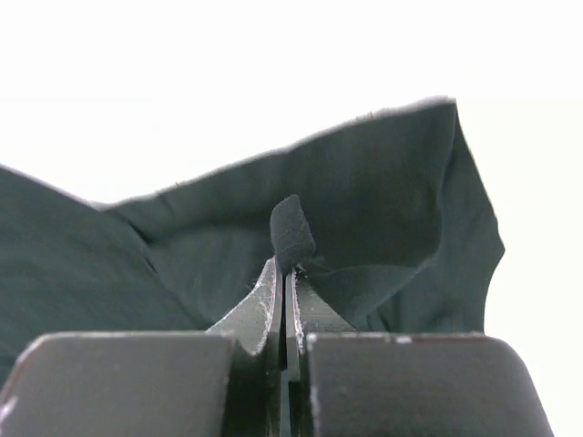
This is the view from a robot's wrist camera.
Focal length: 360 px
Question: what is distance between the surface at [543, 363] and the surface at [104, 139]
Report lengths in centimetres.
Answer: 38cm

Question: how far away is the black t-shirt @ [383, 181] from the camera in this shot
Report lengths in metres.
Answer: 0.25m

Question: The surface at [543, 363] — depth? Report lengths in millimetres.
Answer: 268mm

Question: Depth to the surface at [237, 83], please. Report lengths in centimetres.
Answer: 25cm

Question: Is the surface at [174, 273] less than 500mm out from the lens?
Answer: Yes

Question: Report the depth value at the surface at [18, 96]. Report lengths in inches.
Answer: 11in

